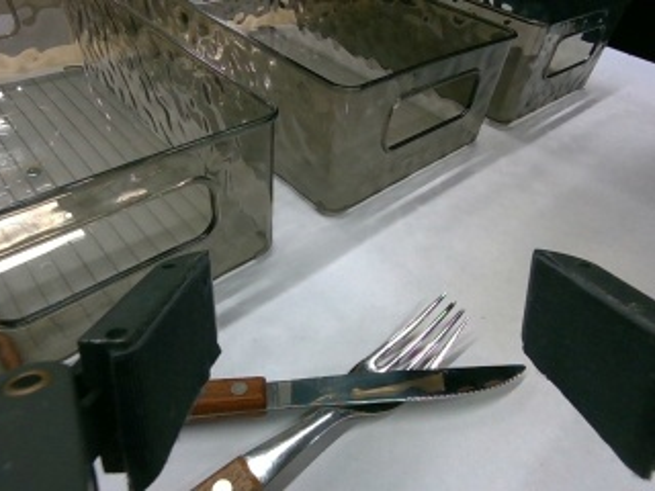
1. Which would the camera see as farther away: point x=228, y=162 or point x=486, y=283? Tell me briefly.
point x=486, y=283
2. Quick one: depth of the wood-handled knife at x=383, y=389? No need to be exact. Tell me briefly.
Depth: 17 centimetres.
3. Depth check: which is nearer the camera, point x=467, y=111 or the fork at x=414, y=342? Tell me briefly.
The fork at x=414, y=342 is nearer.
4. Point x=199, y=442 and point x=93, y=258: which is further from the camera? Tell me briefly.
I think point x=93, y=258.
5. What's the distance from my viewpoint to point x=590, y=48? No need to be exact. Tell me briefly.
The depth is 36 centimetres.
